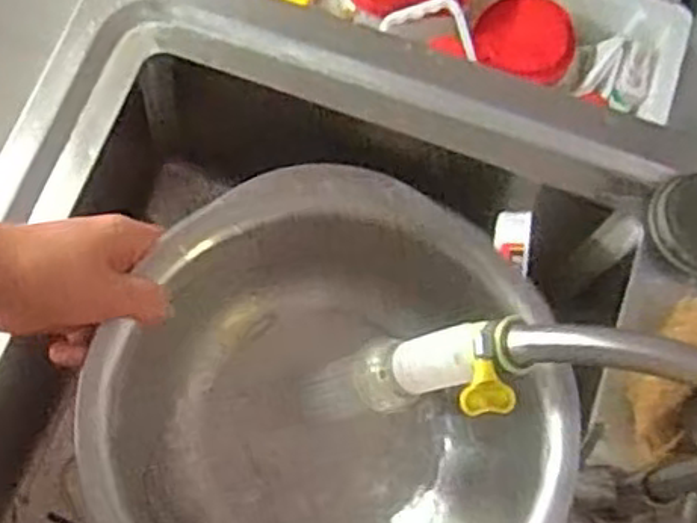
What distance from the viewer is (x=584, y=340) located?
409 millimetres

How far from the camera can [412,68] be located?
0.728 metres

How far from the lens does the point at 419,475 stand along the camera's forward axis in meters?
0.572

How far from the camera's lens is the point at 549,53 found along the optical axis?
1.057 meters

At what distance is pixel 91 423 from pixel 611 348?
0.899 ft

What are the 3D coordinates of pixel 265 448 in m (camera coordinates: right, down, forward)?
(-0.057, 0.125, 0.585)

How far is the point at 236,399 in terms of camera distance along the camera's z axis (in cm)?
59.2

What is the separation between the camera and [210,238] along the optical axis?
0.524m

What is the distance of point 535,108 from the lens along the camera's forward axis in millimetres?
731

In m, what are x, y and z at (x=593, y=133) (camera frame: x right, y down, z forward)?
(0.182, -0.095, 0.733)

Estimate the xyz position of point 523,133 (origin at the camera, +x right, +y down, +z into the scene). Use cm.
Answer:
(13.0, -9.6, 72.7)

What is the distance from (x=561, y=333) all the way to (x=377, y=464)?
0.207 metres

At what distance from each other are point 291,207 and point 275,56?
0.233 meters

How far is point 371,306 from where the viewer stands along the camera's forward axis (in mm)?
592

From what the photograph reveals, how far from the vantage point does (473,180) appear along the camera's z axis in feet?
2.574
